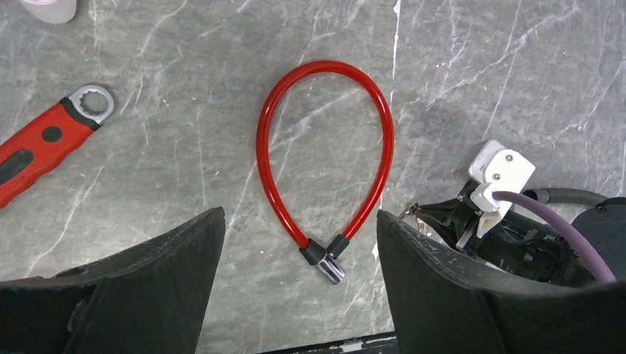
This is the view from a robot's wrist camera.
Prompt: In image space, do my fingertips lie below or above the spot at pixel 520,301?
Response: Above.

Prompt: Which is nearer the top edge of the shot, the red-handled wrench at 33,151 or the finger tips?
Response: The red-handled wrench at 33,151.

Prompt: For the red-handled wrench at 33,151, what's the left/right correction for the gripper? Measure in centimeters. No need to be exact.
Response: 22 centimetres left.

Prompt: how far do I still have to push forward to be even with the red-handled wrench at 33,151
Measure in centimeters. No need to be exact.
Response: 9 centimetres.

